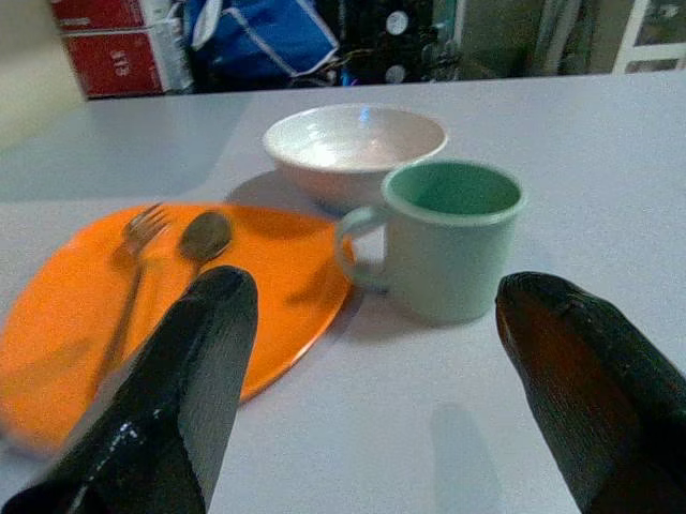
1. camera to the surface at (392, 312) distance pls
27.2 cm.
